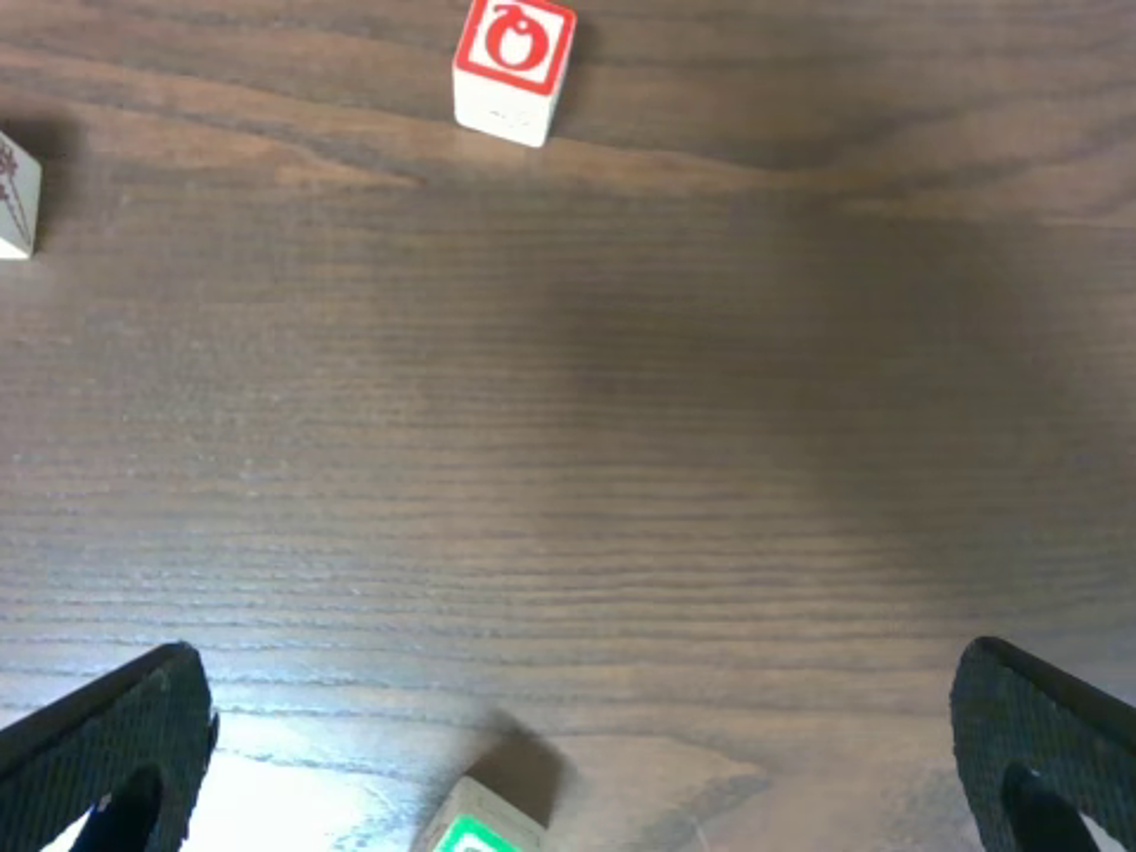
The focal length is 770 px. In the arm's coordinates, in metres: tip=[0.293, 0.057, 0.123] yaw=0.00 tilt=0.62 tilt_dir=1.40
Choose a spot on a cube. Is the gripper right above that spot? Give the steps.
Cube: at (521, 69)
Going straight down, the gripper lands at: (518, 625)
Gap right in the image: about -0.004 m
Gap up in the image: about 0.156 m
Image right, in the arm's axes = (cos(yaw), sin(yaw)) = (cos(0.00), sin(0.00)) = (1.000, 0.000)
Image up, in the arm's axes = (-sin(yaw), cos(yaw)) = (0.000, 1.000)
Move = gap right * image right + gap up * image up = -0.004 * (1.000, 0.000) + 0.156 * (0.000, 1.000) = (-0.004, 0.156) m
Goal = tip + move = (0.293, 0.057) + (-0.004, 0.156) = (0.289, 0.213) m
Distance to move = sqrt((-0.004)^2 + 0.156^2) = 0.156 m
Lined up (within 0.02 m)? 0.156 >= 0.02, so no
